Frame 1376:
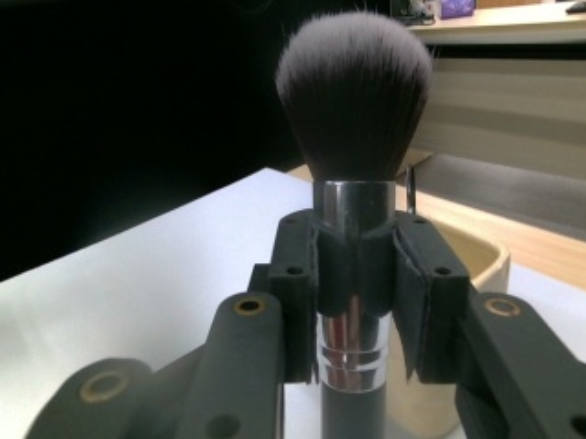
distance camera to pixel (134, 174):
128 cm.
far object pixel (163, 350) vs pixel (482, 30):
Pixel (482, 30).
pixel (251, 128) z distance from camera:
147 cm.
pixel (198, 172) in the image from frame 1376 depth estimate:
139 cm.
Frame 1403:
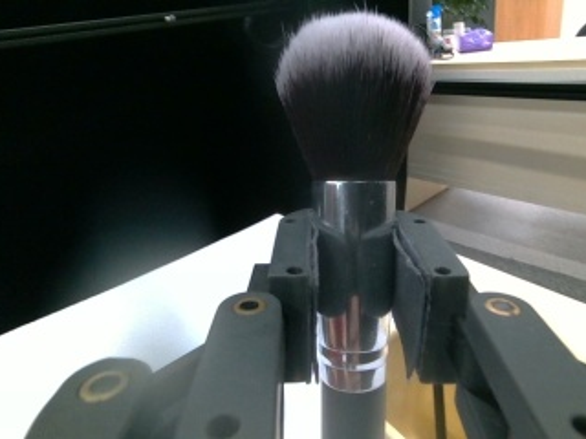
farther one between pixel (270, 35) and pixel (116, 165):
Pixel (270, 35).
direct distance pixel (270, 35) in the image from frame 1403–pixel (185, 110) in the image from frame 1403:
42 cm.
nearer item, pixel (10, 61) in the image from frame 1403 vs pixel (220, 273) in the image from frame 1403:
Pixel (220, 273) in the image from frame 1403.
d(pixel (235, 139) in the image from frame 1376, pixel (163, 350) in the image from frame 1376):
117 cm.
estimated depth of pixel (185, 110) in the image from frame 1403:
128 cm.
